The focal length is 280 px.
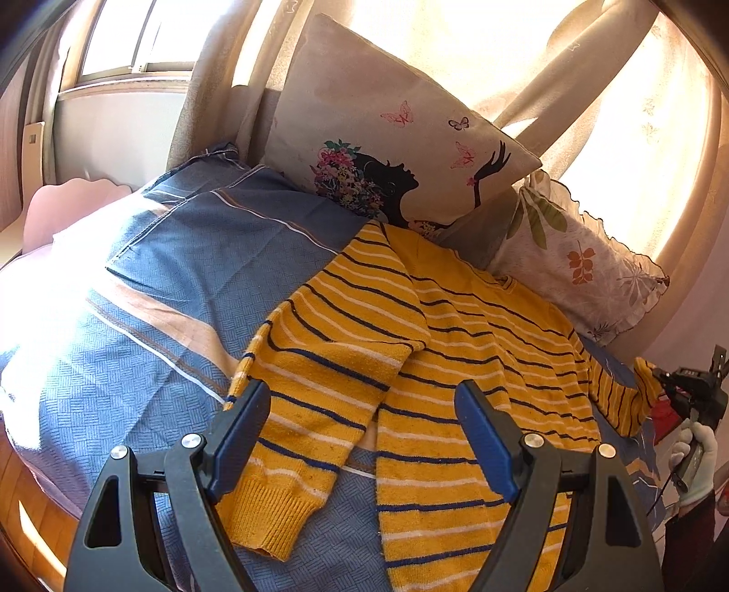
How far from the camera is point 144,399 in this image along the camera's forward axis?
14.2 centimetres

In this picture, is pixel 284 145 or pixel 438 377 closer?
pixel 438 377

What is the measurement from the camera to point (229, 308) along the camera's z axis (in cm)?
23.2

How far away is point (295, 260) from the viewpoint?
313 mm

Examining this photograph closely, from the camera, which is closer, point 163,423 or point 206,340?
point 163,423

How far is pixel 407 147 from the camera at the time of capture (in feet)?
1.061

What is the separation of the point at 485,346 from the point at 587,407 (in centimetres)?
21.8

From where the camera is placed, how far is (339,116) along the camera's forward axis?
308 mm

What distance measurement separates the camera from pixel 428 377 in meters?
0.256

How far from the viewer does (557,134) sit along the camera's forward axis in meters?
0.327

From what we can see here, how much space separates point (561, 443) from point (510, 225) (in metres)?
0.369

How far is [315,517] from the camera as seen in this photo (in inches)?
5.38

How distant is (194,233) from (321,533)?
1.043 ft

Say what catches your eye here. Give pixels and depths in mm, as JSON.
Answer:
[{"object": "small yellow sweater", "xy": [460, 346], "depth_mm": 300}, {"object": "blue patterned bedsheet", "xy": [192, 273], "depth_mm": 232}, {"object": "leaf-print pillow", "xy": [579, 269], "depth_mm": 412}]

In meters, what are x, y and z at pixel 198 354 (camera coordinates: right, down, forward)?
(-0.125, 0.037, 0.184)

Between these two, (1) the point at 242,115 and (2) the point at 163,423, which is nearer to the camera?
(2) the point at 163,423

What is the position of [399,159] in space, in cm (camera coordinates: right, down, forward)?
(5.0, -19.8, 33.9)

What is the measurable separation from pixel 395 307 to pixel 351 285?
5.6 centimetres
